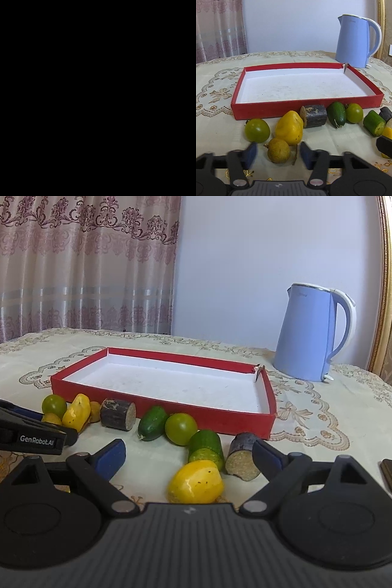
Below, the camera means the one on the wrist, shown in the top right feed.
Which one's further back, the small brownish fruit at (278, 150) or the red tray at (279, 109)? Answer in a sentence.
As for the small brownish fruit at (278, 150) and the red tray at (279, 109), the farther away is the red tray.
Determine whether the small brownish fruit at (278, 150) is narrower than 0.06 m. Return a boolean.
true
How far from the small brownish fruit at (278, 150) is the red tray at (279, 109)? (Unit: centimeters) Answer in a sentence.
The red tray at (279, 109) and the small brownish fruit at (278, 150) sit about 8.3 cm from each other.
